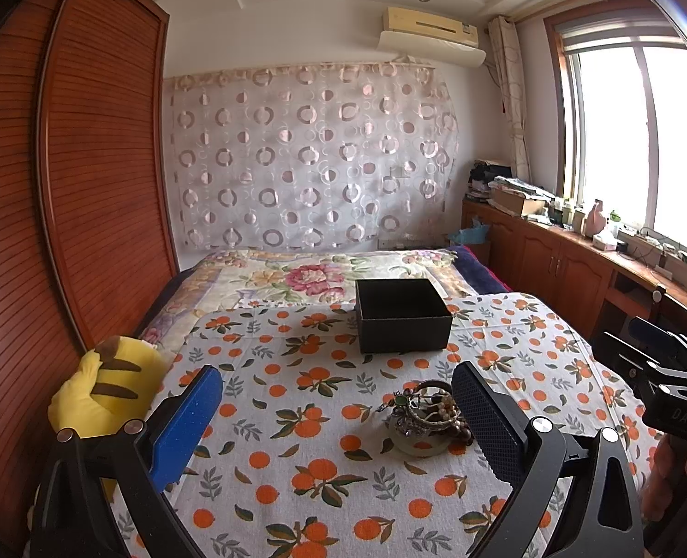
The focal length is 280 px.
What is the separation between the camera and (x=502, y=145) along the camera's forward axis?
197.2 centimetres

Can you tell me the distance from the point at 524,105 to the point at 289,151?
6.298 feet

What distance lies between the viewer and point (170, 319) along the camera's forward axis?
31.60 inches

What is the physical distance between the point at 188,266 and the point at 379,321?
2.260 m

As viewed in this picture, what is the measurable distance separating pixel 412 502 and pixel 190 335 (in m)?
0.402

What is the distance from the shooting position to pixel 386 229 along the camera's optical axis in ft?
7.433

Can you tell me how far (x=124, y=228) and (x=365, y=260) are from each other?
112.0cm

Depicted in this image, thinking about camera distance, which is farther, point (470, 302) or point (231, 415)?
point (470, 302)

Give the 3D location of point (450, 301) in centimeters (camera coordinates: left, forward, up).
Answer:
(-20.4, 51.3, -4.3)

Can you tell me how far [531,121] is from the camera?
1618 millimetres

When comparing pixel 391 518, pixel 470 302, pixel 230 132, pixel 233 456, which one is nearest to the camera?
pixel 391 518

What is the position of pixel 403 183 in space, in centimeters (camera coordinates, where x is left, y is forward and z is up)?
(-47.3, 211.5, 75.4)

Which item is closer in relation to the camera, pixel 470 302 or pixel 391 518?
pixel 391 518

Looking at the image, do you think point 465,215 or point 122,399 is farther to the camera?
point 465,215

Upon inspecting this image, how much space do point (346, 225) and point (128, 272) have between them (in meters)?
1.663

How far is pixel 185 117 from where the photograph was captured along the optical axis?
1.688 meters

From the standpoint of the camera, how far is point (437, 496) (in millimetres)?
188

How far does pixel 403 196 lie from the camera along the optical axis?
215.8cm

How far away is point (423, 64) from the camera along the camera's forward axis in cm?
173.1

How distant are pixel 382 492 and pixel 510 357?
0.278m

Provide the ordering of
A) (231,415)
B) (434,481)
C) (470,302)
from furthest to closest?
(470,302), (231,415), (434,481)

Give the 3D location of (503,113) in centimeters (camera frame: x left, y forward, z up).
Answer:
(-138.1, 184.7, 143.1)

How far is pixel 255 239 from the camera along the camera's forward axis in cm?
216.3
